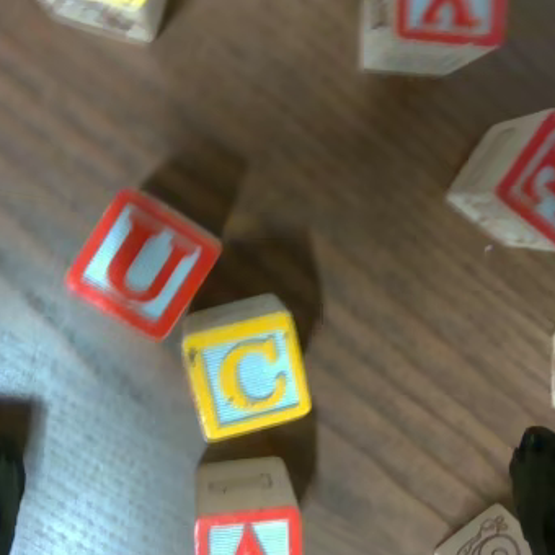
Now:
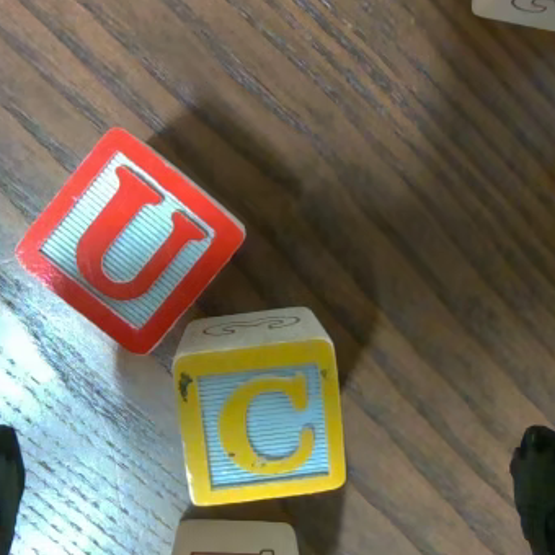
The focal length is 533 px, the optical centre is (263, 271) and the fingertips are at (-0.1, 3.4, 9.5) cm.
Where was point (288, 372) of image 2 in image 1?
[262, 338]
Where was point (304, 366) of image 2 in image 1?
[272, 332]
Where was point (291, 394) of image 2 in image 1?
[266, 352]
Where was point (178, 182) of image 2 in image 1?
[172, 218]
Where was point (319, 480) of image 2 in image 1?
[293, 410]
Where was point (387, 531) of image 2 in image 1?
[352, 454]
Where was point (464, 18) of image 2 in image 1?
[357, 73]
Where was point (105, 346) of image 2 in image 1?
[126, 342]
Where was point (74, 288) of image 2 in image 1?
[108, 298]
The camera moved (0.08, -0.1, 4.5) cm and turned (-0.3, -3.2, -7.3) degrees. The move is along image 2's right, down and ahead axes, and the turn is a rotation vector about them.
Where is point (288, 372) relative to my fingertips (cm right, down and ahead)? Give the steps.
Same point in image 1: (262, 338)
Lens distortion: small
Without the rotation = (262, 338) rotated by (0.3, 3.2, 7.3) degrees = (283, 336)
Parallax in y = 336 - 372 = -36 px
Pixels from centre = 336 - 271 = 65 px
Depth = (focal length * move down - pixels from centre * move ahead) / parallax = (533 * (-0.1) - 65 * 4.5) / (-36) = (-53.3 - 292.5) / (-36) = -345.8 / (-36) = 9.6 cm
Right of the camera = (x - centre x) * depth / focal length = (288 - 263) * 9.6 / 533 = 0.5 cm
Down from the camera = (y - centre y) * depth / focal length = (372 - 271) * 9.6 / 533 = 1.8 cm
Offset = (right, down, depth) - fingertips = (0.5, 1.8, 9.6) - (-0.1, 3.4, 9.5) = (0.6, -1.6, 0.1) cm
Is that point where the fingertips would close? maybe
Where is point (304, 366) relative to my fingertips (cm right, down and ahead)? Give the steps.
Same point in image 1: (272, 332)
Lens distortion: small
Without the rotation = (272, 332) rotated by (0.3, 3.2, 7.3) degrees = (294, 332)
Parallax in y = 332 - 366 = -34 px
Pixels from centre = 332 - 271 = 61 px
Depth = (focal length * move down - pixels from centre * move ahead) / parallax = (533 * (-0.1) - 61 * 4.5) / (-34) = (-53.3 - 274.5) / (-34) = -327.8 / (-34) = 9.6 cm
Right of the camera = (x - centre x) * depth / focal length = (304 - 263) * 9.6 / 533 = 0.7 cm
Down from the camera = (y - centre y) * depth / focal length = (366 - 271) * 9.6 / 533 = 1.7 cm
Offset = (right, down, depth) - fingertips = (0.7, 1.7, 9.6) - (-0.1, 3.4, 9.5) = (0.8, -1.7, 0.1) cm
Is that point where the fingertips would close? maybe
